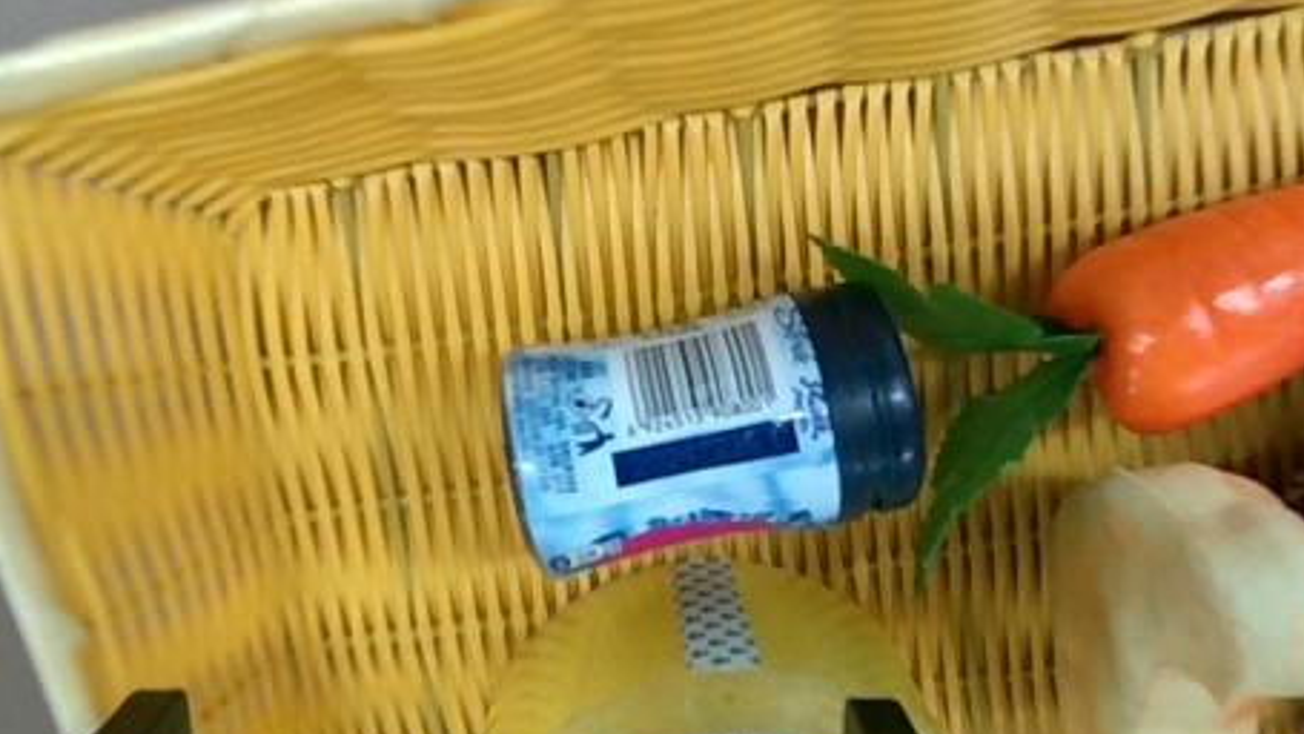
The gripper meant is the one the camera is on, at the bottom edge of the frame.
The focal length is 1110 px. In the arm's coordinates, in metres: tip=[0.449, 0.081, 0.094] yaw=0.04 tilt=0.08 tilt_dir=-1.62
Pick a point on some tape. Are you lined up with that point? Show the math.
Tape: at (697, 658)
Spot straight below the gripper: (544, 567)
Error right in the image: about 0.030 m
Error up in the image: about -0.019 m
Image right, in the arm's axes = (cos(yaw), sin(yaw)) = (cos(0.04), sin(0.04)) = (0.999, 0.040)
Image up, in the arm's axes = (-sin(yaw), cos(yaw)) = (-0.040, 0.999)
Move = error right * image right + error up * image up = 0.030 * (0.999, 0.040) + (-0.019) * (-0.040, 0.999) = (0.031, -0.018) m
Target = tip + move = (0.449, 0.081) + (0.031, -0.018) = (0.480, 0.063) m
Distance to move = sqrt(0.031^2 + (-0.018)^2) = 0.036 m
Lined up (within 0.02 m)? 0.036 >= 0.02, so no
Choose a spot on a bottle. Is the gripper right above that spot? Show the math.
Bottle: at (755, 417)
Spot straight below the gripper: (544, 567)
Error right in the image: about 0.041 m
Error up in the image: about 0.031 m
Image right, in the arm's axes = (cos(yaw), sin(yaw)) = (cos(0.04), sin(0.04)) = (0.999, 0.040)
Image up, in the arm's axes = (-sin(yaw), cos(yaw)) = (-0.040, 0.999)
Move = error right * image right + error up * image up = 0.041 * (0.999, 0.040) + 0.031 * (-0.040, 0.999) = (0.040, 0.033) m
Target = tip + move = (0.449, 0.081) + (0.040, 0.033) = (0.489, 0.114) m
Distance to move = sqrt(0.040^2 + 0.033^2) = 0.052 m
Lined up (within 0.02 m)? 0.052 >= 0.02, so no
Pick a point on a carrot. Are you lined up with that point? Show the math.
Carrot: at (1213, 302)
Spot straight below the gripper: (544, 567)
Error right in the image: about 0.132 m
Error up in the image: about 0.051 m
Image right, in the arm's axes = (cos(yaw), sin(yaw)) = (cos(0.04), sin(0.04)) = (0.999, 0.040)
Image up, in the arm's axes = (-sin(yaw), cos(yaw)) = (-0.040, 0.999)
Move = error right * image right + error up * image up = 0.132 * (0.999, 0.040) + 0.051 * (-0.040, 0.999) = (0.130, 0.056) m
Target = tip + move = (0.449, 0.081) + (0.130, 0.056) = (0.579, 0.137) m
Distance to move = sqrt(0.130^2 + 0.056^2) = 0.142 m
Lined up (within 0.02 m)? 0.142 >= 0.02, so no
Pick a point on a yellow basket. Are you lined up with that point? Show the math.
Yellow basket: at (227, 270)
Spot straight below the gripper: (544, 567)
Error right in the image: about -0.070 m
Error up in the image: about 0.055 m
Image right, in the arm's axes = (cos(yaw), sin(yaw)) = (cos(0.04), sin(0.04)) = (0.999, 0.040)
Image up, in the arm's axes = (-sin(yaw), cos(yaw)) = (-0.040, 0.999)
Move = error right * image right + error up * image up = -0.070 * (0.999, 0.040) + 0.055 * (-0.040, 0.999) = (-0.072, 0.052) m
Target = tip + move = (0.449, 0.081) + (-0.072, 0.052) = (0.377, 0.133) m
Distance to move = sqrt((-0.072)^2 + 0.052^2) = 0.089 m
Lined up (within 0.02 m)? 0.089 >= 0.02, so no
